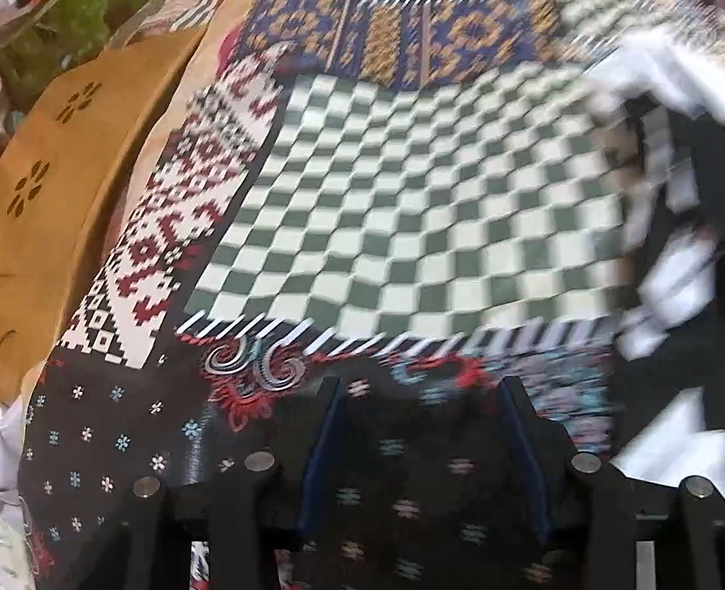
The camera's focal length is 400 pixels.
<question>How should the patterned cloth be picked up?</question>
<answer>Pinch a fold and lift gently.</answer>
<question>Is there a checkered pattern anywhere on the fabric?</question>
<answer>Yes, there is.</answer>
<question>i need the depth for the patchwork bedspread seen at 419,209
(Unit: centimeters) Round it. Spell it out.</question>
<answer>Nineteen centimetres.</answer>
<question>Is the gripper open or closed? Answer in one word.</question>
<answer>Open</answer>
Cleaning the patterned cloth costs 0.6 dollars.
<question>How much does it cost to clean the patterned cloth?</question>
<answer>0.6 dollars</answer>
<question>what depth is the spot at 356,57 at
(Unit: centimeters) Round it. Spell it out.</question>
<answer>Twenty-five centimetres.</answer>
